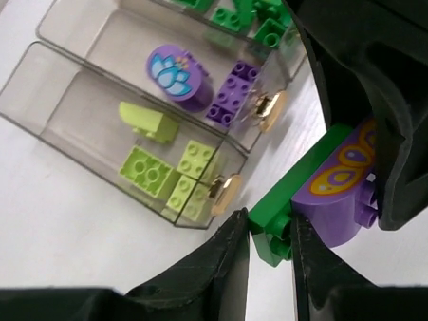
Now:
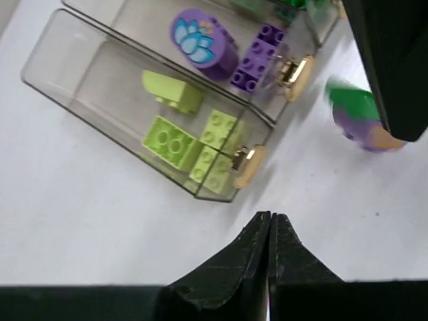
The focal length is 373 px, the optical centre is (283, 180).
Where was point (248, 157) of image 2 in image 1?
[225, 185]
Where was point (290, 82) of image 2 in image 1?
[264, 115]
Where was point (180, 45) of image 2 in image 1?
[157, 78]
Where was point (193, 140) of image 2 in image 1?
[170, 169]
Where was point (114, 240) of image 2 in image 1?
[88, 270]
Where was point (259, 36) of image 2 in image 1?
[233, 72]
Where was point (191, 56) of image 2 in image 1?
[167, 89]
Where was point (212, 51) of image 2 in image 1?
[188, 85]
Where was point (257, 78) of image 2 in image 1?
[233, 112]
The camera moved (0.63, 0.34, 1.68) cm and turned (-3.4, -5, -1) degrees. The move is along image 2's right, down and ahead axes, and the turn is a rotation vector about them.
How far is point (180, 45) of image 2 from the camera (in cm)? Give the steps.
Match in image 1: (157, 78)
Lens distortion: small
Without the rotation = (157, 78) rotated by (3.4, 5, 1) degrees = (192, 55)
Parallax in x = 192 − 180 = 12 px
Pixels from centre = 192 − 283 = -91 px
Depth = (focal length × move right − pixels from centre × move ahead) ÷ parallax = (373 × 0.63 − (-91) × 1.68) ÷ 12 = (234.99 − (-152.88)) ÷ 12 = 387.87 ÷ 12 = 32.3 cm
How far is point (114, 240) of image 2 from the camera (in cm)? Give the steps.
Match in image 1: (88, 270)
Lens distortion: small
Without the rotation = (88, 270) rotated by (3.4, 5, 1) degrees = (128, 241)
Parallax in x = 128 − 114 = 14 px
Pixels from centre = 128 − 283 = -155 px
Depth = (focal length × move right − pixels from centre × move ahead) ÷ parallax = (373 × 0.63 − (-155) × 1.68) ÷ 14 = (234.99 − (-260.4)) ÷ 14 = 495.39 ÷ 14 = 35.4 cm
